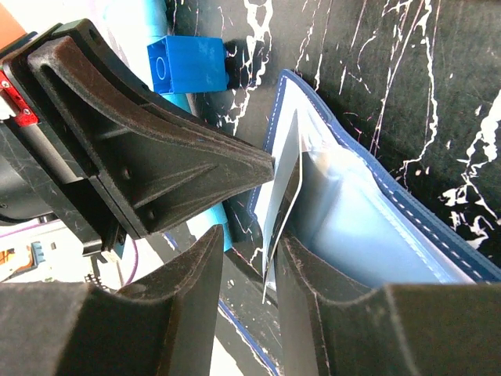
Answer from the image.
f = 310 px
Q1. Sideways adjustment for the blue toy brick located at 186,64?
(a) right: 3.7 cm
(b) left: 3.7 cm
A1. (b)

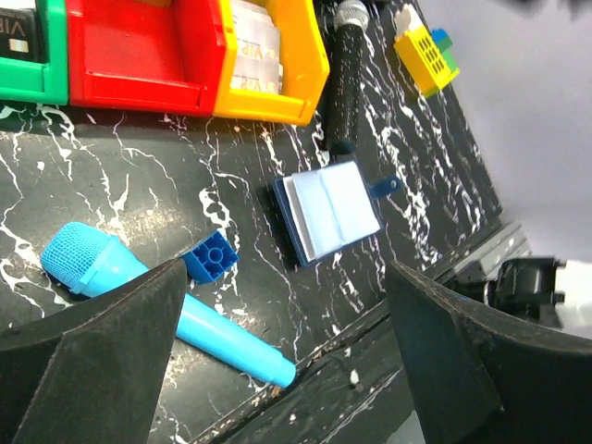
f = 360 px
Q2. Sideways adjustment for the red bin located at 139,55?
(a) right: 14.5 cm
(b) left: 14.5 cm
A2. (b)

